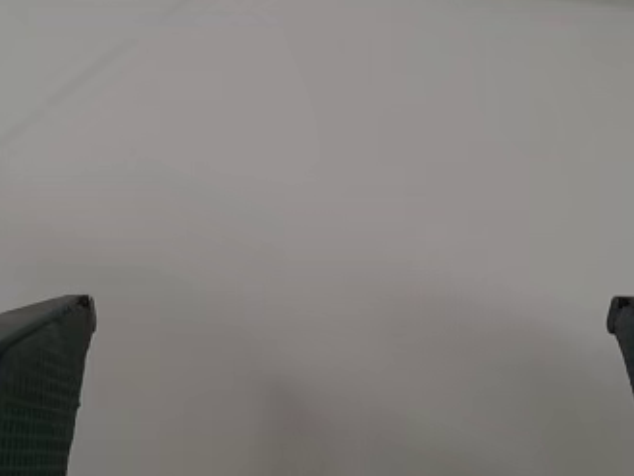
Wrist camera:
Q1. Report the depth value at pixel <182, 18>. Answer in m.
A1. The range from the camera to pixel <182, 18> is 0.295 m.

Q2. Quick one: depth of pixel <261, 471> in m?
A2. The estimated depth of pixel <261, 471> from the camera is 0.133 m.

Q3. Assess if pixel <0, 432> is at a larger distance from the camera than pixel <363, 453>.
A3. No

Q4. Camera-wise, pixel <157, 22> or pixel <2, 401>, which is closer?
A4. In the comparison between pixel <157, 22> and pixel <2, 401>, the closer to the camera is pixel <2, 401>.

